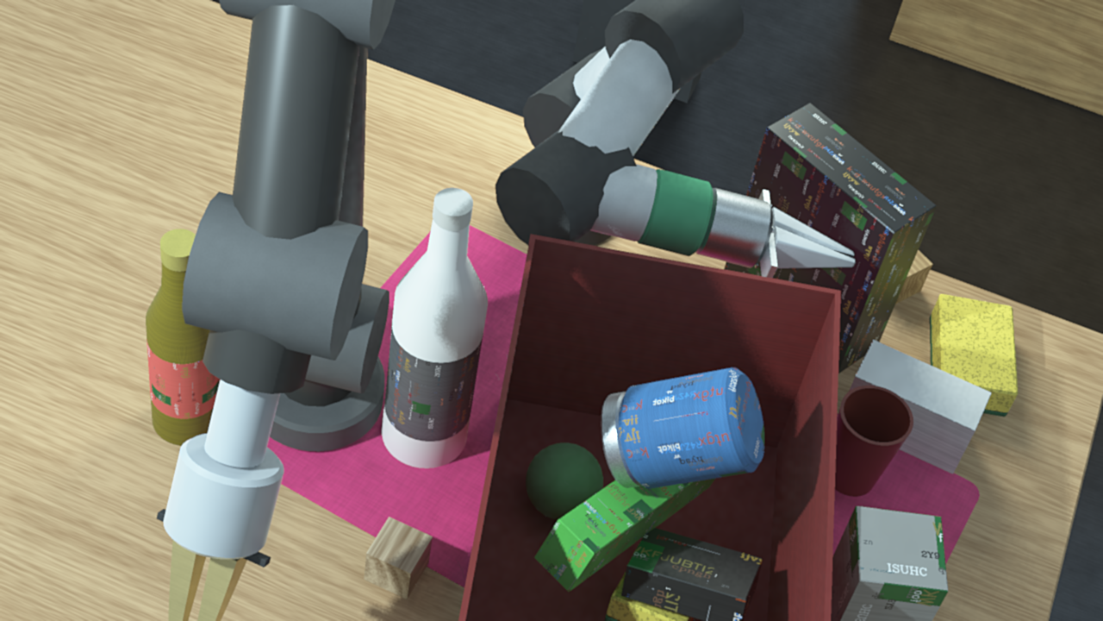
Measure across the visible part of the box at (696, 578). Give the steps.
Physical size ≈ 9.9 cm
Opposite edges: (630, 559), (753, 595)
Size in the image = sqrt((753 - 630)^2 + (595 - 559)^2) = 128 px
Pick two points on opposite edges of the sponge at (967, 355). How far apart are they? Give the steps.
Physical size ≈ 8.0 cm
Opposite edges: (931, 355), (1015, 355)
Size in the image = 1015 - 931 = 84 px
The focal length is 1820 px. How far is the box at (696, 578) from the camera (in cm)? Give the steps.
Distance = focal length * physical size / size in the image = 1820 * 9.9 / 128 = 140.8 cm
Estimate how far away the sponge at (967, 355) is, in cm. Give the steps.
Distance = focal length * physical size / size in the image = 1820 * 8.0 / 84 = 173.3 cm
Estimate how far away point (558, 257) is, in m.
1.508
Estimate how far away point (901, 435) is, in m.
1.600
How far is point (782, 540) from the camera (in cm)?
154.0
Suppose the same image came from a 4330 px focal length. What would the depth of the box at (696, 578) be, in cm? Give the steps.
Distance = focal length * physical size / size in the image = 4330 * 9.9 / 128 = 334.9 cm
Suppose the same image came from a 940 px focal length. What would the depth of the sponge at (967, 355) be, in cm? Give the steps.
Distance = focal length * physical size / size in the image = 940 * 8.0 / 84 = 89.5 cm
